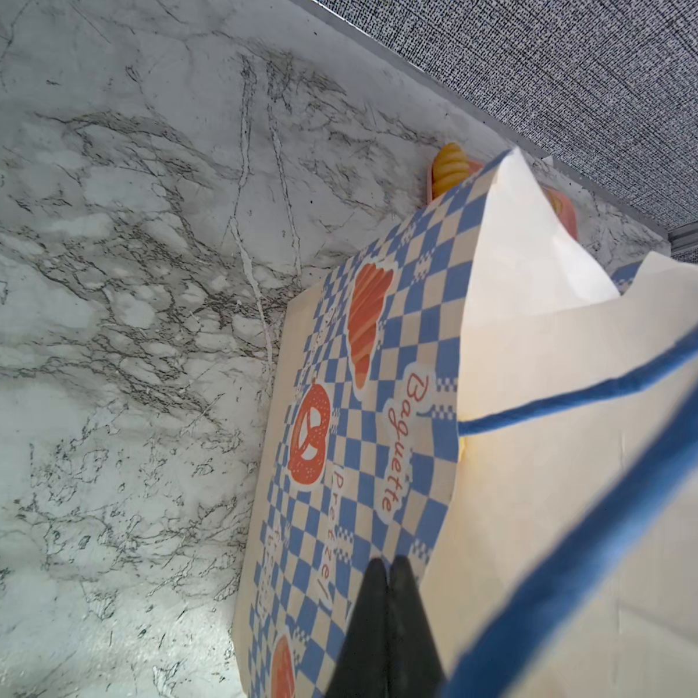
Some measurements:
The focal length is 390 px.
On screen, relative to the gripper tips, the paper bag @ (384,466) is higher.
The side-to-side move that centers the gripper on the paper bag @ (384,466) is 0.003 meters to the right.
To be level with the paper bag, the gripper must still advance 0.047 meters.
